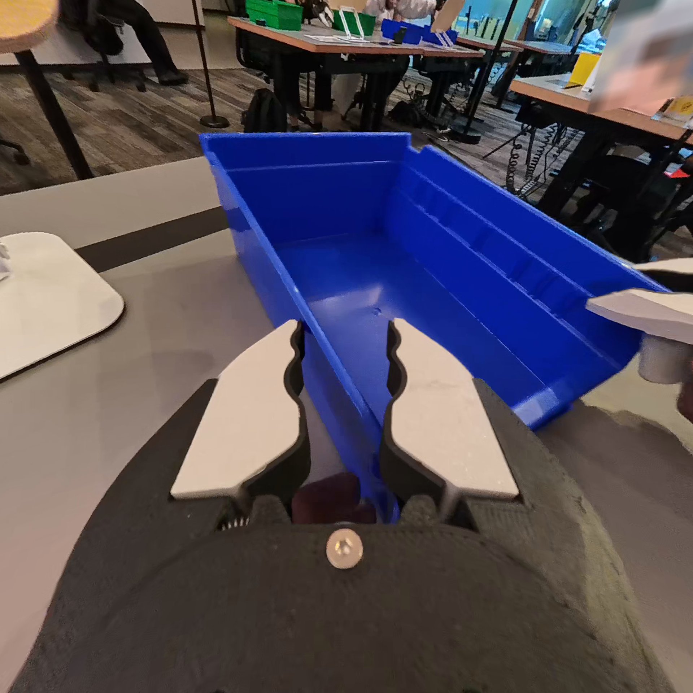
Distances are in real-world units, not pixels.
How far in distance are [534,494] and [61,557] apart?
20.7cm

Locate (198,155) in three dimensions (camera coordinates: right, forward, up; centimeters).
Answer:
(-108.6, 213.1, 139.8)

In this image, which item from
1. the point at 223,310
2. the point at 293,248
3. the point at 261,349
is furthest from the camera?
the point at 293,248

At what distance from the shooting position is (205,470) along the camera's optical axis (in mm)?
65

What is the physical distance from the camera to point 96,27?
101.96 inches

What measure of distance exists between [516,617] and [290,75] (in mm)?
2769

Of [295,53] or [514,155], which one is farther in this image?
[295,53]

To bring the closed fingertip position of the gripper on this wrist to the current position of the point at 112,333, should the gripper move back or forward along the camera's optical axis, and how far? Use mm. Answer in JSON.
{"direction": "forward", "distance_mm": 82}

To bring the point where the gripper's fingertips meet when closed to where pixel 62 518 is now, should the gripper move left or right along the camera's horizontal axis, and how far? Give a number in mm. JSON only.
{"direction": "left", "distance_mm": 147}

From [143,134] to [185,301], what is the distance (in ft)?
9.532

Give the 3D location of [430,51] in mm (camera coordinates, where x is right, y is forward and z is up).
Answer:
(637, 2215, 2251)

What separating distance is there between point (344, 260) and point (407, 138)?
5.49 inches

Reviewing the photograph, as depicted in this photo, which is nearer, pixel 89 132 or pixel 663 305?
pixel 663 305

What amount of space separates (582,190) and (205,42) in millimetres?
4864

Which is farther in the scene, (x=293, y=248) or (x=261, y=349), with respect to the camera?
(x=293, y=248)

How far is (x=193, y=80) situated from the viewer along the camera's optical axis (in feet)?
11.062

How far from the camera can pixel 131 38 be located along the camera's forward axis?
2985 millimetres

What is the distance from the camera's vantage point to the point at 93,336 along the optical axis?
221 millimetres

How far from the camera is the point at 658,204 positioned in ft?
4.645

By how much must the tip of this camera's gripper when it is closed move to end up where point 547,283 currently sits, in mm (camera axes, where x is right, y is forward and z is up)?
(156, 83, 39)

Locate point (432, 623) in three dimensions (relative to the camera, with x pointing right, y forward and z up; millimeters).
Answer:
(12, 41, -39)

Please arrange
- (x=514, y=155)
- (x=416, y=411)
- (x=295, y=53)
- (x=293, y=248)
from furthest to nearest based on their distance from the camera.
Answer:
(x=295, y=53) > (x=514, y=155) > (x=293, y=248) > (x=416, y=411)

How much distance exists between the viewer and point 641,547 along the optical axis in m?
0.179

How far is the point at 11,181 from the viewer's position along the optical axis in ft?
5.208

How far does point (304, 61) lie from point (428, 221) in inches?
90.07

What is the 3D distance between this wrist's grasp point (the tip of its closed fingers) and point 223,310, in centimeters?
15.7

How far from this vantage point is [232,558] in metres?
0.047
